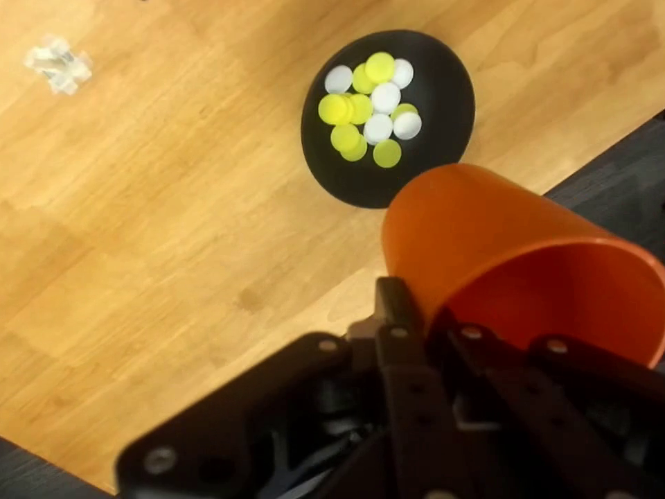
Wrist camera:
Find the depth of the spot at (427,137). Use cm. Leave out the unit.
54.0
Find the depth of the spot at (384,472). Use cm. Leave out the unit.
8.5
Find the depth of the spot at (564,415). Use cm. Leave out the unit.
9.2
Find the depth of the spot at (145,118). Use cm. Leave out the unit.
49.4
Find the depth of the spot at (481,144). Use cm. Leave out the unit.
58.6
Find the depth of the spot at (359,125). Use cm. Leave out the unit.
53.8
